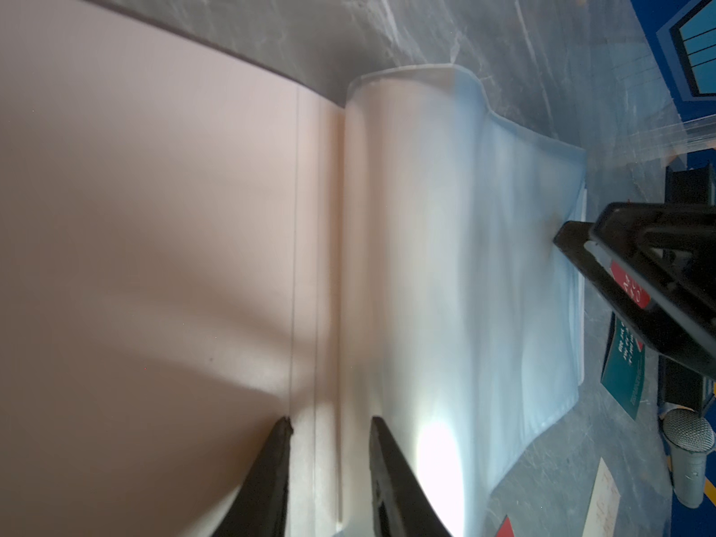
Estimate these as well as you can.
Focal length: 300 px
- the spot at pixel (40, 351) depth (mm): 59
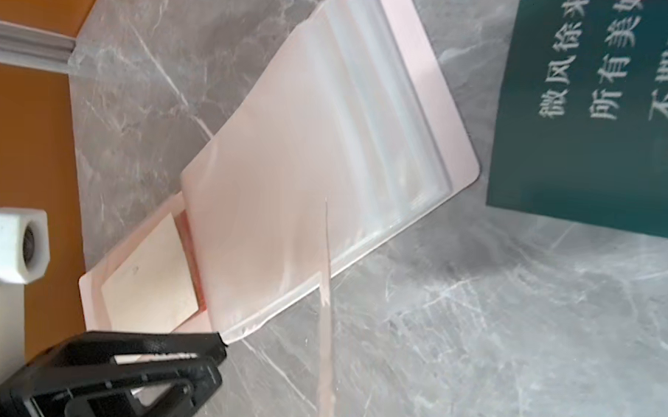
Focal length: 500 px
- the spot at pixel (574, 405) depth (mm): 211
